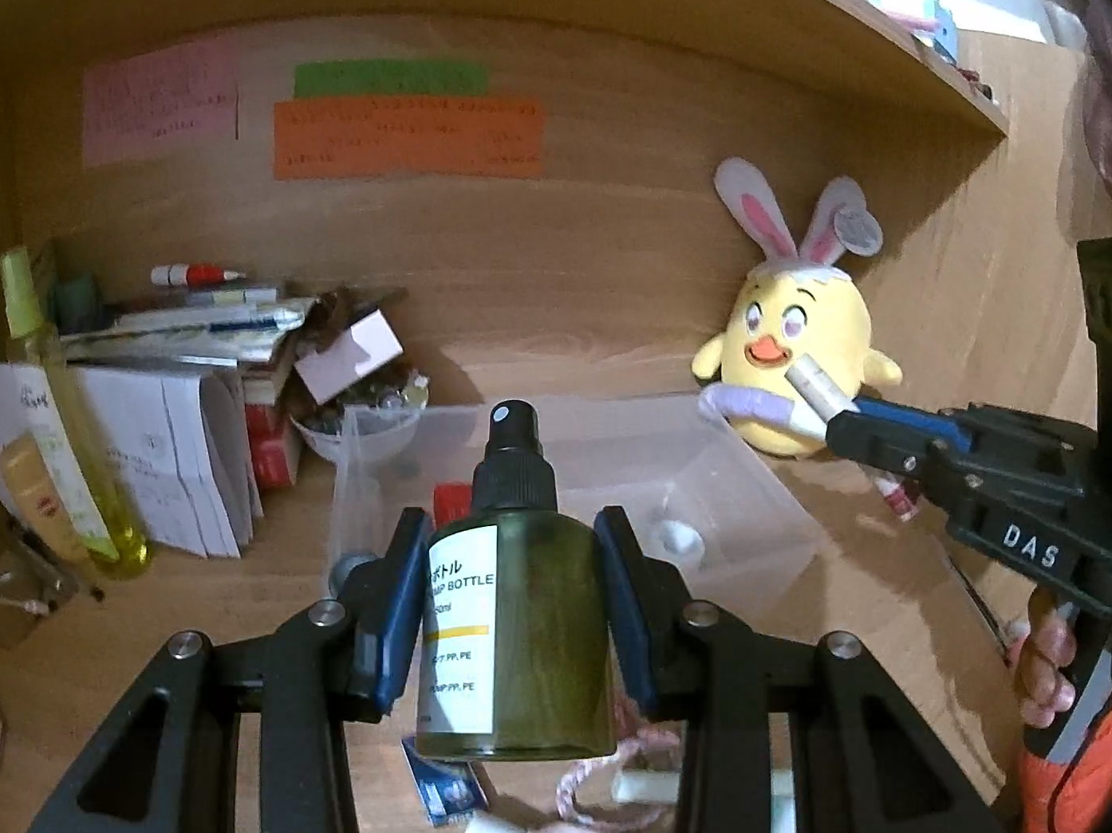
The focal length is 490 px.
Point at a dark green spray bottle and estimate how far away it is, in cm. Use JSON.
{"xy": [520, 616], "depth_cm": 8.5}
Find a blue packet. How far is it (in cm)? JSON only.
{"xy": [448, 787], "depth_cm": 16.6}
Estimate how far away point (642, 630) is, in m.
0.07
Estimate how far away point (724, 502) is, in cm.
32.0
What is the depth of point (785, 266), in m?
0.38
